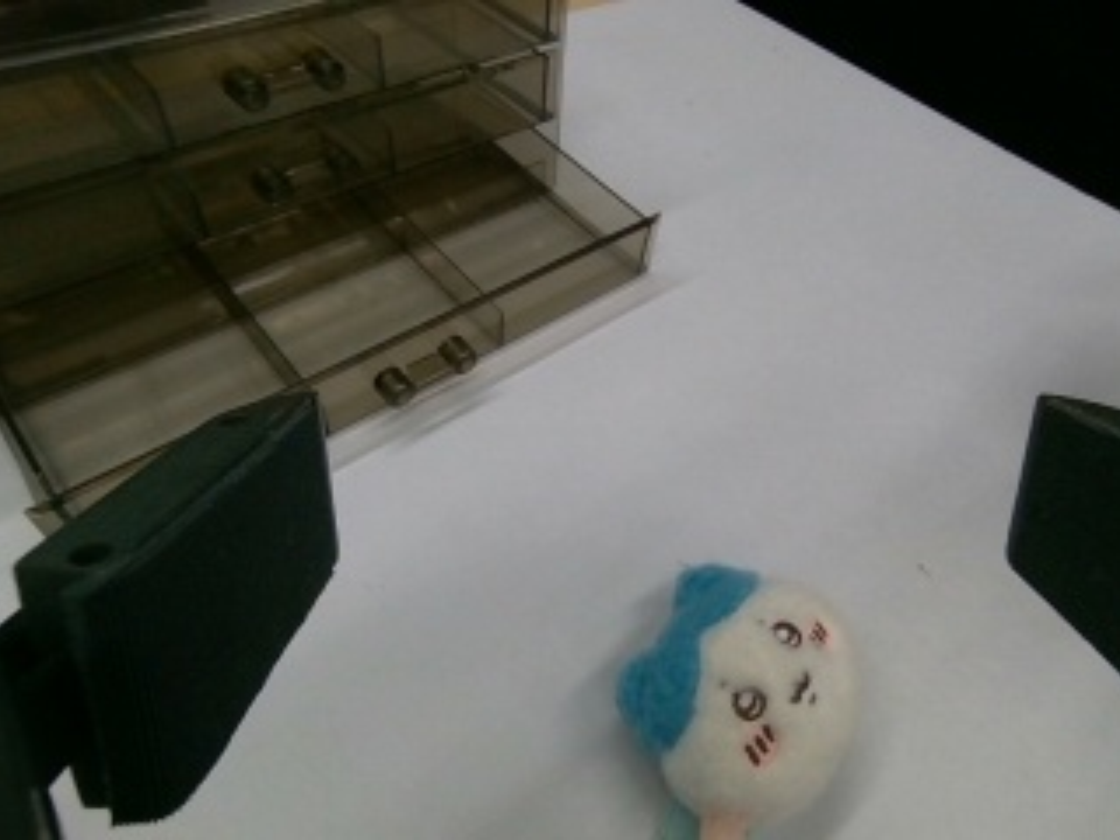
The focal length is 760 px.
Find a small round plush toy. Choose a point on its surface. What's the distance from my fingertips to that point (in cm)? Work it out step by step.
Where the fingertips would meet: at (691, 433), depth ≈ 11.2 cm
Small round plush toy: at (740, 694), depth ≈ 17.9 cm
Forward = object depth − fingertip depth = 17.9 − 11.2 = 6.7 cm
Right of the fingertips ≈ 1.8 cm
Down from the fingertips ≈ 6.3 cm
Distance = √(forward² + right² + down²) = √(6.7² + 1.8² + 6.3²) = 9.4 cm
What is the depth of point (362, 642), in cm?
21.0
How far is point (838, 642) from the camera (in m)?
0.195
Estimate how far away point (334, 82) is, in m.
0.245
